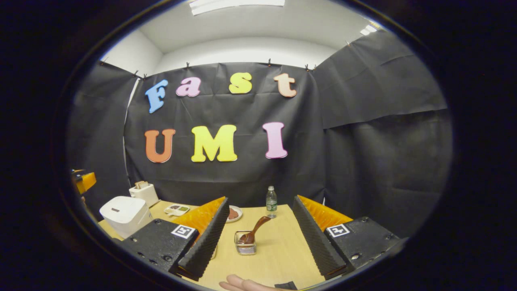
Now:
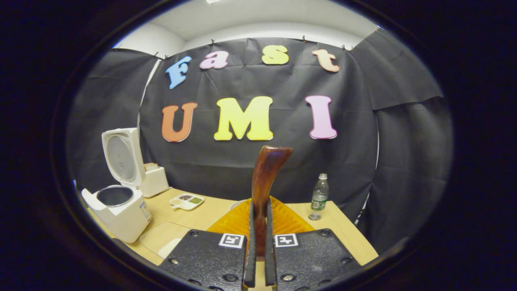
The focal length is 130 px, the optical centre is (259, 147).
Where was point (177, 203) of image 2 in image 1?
[170, 212]
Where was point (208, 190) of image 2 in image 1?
[191, 200]
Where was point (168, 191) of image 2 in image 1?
[159, 203]
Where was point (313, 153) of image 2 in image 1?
[269, 169]
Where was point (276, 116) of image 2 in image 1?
[239, 141]
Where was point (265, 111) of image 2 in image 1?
[230, 138]
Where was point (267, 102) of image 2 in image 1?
[232, 129]
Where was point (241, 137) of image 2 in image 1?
[212, 159]
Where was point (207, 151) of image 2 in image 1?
[187, 170]
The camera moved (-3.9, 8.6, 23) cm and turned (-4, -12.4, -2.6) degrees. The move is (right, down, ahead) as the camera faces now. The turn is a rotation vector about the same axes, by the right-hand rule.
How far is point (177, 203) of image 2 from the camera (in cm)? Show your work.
Match in image 1: (170, 212)
Lens distortion: too large to triangulate
Depth ~ 50.5 cm
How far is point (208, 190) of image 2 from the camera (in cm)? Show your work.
Match in image 1: (191, 200)
Lens distortion: too large to triangulate
Depth ~ 73.4 cm
